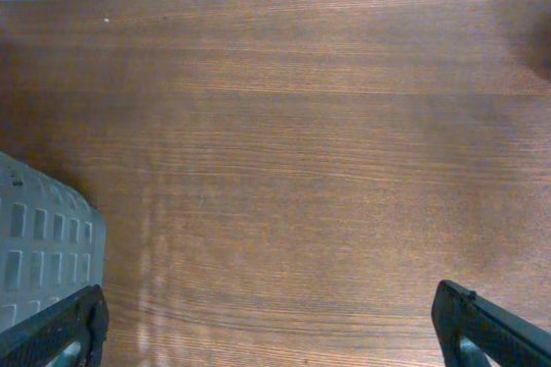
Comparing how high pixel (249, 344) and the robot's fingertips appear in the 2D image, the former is lower.
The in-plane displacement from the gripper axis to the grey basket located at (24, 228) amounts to 7.2 in left and 2.6 in down.
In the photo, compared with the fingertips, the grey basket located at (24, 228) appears higher.
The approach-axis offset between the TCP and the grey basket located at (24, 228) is 5.3 in.
